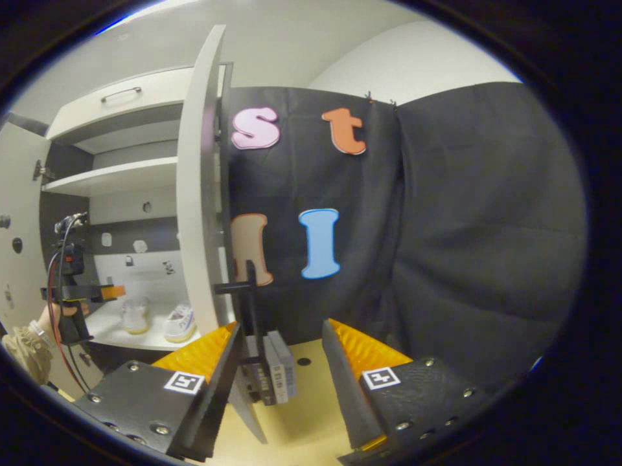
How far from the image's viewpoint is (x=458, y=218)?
635 millimetres

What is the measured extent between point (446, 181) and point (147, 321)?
112.6 cm

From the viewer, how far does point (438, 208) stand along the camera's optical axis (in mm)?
716

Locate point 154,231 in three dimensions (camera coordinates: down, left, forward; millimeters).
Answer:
(-9, 493, 534)

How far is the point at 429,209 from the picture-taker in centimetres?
75.1

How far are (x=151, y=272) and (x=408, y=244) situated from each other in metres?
0.974

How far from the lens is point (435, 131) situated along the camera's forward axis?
711 mm

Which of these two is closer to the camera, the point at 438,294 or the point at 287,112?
the point at 438,294

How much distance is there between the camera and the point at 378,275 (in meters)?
0.881

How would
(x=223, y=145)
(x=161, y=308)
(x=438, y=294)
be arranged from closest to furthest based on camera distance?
(x=223, y=145), (x=161, y=308), (x=438, y=294)

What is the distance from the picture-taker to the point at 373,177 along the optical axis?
844mm

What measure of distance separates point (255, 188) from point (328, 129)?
0.458m

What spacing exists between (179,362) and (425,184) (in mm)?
941

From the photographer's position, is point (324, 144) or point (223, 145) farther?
point (324, 144)

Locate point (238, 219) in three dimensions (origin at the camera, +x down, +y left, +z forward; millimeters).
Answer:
(-58, 258, 721)

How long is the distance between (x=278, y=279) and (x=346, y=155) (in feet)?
2.135

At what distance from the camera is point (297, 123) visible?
2.650 feet

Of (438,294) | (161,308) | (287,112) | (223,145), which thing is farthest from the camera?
(287,112)

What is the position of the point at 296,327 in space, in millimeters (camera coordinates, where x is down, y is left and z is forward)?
(473, 52, 840)

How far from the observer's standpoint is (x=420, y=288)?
0.737 metres

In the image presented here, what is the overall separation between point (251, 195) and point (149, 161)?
43.8cm

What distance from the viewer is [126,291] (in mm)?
485

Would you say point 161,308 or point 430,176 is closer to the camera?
point 161,308
